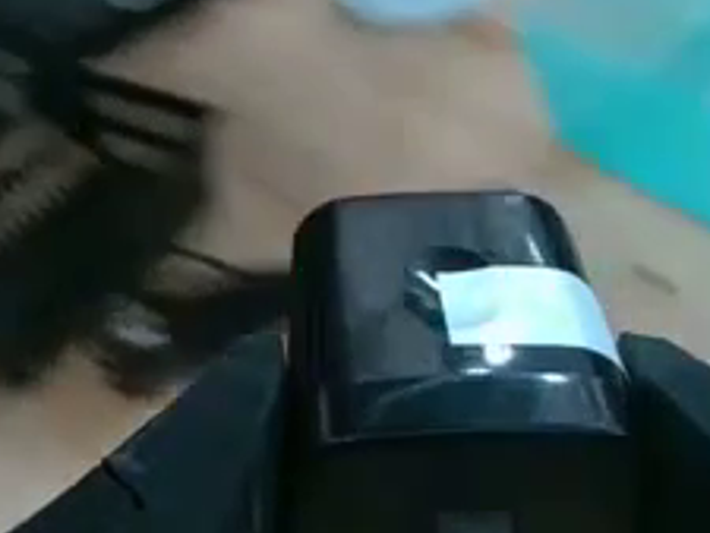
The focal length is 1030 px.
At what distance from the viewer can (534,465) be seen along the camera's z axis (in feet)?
0.290

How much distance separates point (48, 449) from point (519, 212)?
34.0cm

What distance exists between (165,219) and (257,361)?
0.389 metres

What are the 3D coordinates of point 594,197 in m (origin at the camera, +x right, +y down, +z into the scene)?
(0.104, -0.030, 0.444)

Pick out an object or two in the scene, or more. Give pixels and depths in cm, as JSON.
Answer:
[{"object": "black block", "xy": [452, 364], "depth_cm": 9.2}]

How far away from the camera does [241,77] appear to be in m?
0.577

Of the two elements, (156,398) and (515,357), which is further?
(156,398)

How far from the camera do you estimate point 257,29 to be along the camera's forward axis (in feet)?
2.006

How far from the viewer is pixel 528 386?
0.090 m

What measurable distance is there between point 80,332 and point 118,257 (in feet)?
0.122

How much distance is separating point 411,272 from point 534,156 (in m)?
0.382

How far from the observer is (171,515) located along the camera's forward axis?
69 mm

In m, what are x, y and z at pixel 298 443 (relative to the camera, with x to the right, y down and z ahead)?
(-0.005, 0.015, 0.091)

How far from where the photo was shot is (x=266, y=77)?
1.872 feet

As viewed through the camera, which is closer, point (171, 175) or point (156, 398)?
point (156, 398)

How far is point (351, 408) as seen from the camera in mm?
89

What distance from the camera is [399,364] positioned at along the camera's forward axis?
0.302 ft
